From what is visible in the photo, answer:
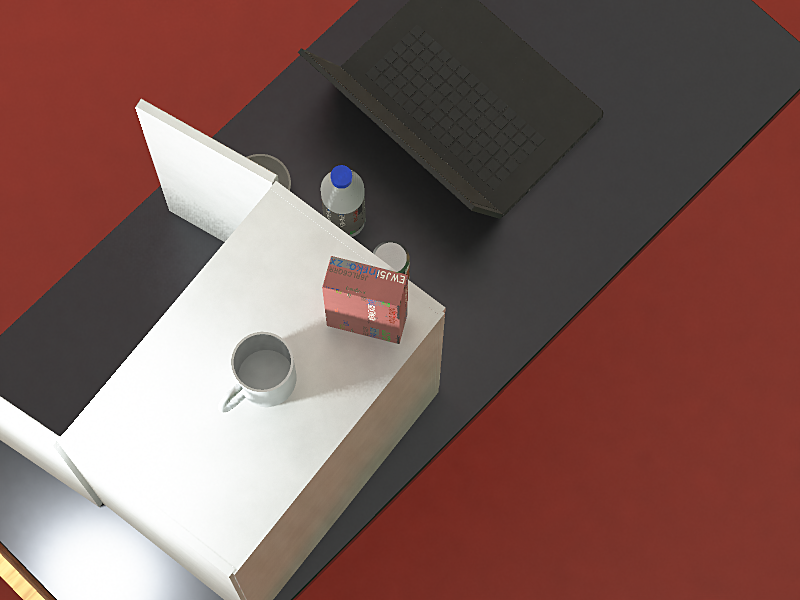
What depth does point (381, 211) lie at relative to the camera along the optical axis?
311.2 cm

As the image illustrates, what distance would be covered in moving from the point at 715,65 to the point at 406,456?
75.6 centimetres

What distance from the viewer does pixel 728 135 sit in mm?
3145

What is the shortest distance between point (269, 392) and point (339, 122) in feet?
2.400

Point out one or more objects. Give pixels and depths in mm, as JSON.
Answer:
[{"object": "bottle", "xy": [344, 200], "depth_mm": 2958}, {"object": "mug", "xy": [260, 372], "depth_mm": 2604}]

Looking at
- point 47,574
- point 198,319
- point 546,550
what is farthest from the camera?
point 546,550

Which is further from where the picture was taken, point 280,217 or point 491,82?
point 491,82

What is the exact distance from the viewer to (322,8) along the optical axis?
13.806 feet

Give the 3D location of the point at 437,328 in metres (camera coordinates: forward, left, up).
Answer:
(2.657, -0.047, -0.036)

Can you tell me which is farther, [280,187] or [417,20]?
[417,20]

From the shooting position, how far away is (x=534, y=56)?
10.387 feet

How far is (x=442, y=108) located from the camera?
3.142 m

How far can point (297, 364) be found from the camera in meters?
2.611

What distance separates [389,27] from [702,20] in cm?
47.3

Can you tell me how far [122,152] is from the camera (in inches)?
162.39

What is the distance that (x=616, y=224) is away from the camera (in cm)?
310.7

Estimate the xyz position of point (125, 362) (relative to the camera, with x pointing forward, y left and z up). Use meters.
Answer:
(2.611, 0.338, -0.077)

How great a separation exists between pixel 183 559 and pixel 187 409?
0.318 meters
